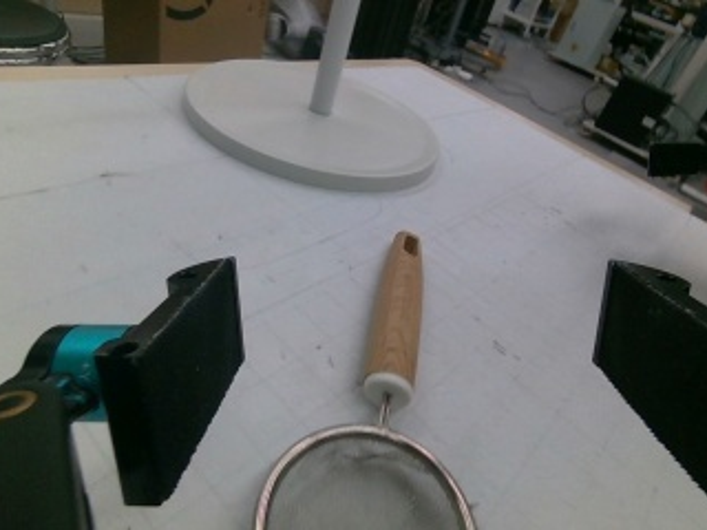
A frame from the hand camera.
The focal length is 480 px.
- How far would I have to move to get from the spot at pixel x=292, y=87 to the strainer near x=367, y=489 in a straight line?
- About 355 mm apart.
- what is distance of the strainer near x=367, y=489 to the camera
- The depth is 171 mm.
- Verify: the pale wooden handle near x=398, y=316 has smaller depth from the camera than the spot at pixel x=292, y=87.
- yep
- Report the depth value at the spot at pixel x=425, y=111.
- Close to 508 mm.
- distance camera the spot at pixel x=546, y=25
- Maybe 4452 mm.
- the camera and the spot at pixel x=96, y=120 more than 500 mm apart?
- nope
